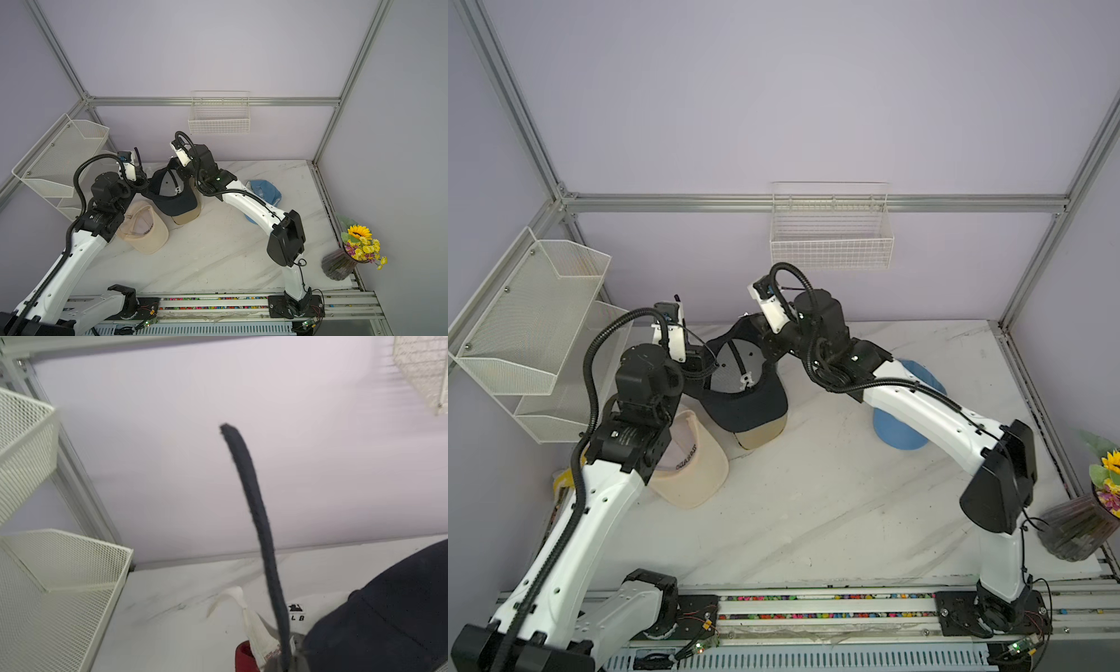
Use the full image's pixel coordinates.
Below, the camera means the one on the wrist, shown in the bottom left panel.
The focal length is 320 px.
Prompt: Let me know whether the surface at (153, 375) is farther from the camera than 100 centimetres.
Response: No

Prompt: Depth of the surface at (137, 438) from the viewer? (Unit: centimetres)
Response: Approximately 51.9 centimetres.

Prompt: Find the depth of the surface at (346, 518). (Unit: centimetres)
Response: 55.9 centimetres or so.

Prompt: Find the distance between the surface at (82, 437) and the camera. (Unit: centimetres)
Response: Maybe 53.3 centimetres.

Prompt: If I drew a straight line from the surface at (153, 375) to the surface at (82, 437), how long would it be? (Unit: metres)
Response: Roughly 0.156 metres.

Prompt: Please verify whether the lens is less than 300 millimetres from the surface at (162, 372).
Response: No

